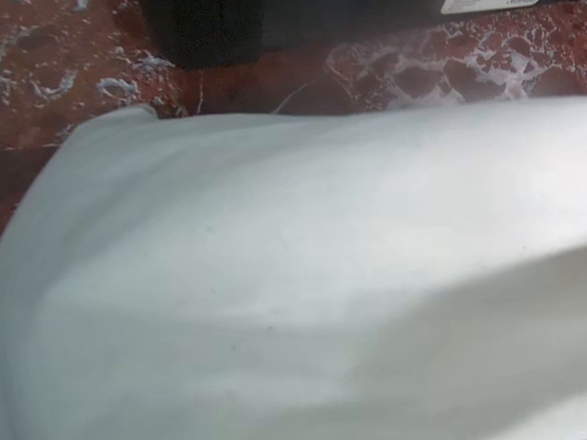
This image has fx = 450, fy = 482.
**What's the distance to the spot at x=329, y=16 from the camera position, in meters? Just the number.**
0.231

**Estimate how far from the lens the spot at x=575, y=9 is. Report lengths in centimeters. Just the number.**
30.0

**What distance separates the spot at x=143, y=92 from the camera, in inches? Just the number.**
9.5

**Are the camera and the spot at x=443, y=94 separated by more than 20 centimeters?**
Yep.

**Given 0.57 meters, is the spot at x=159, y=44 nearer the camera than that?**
Yep.

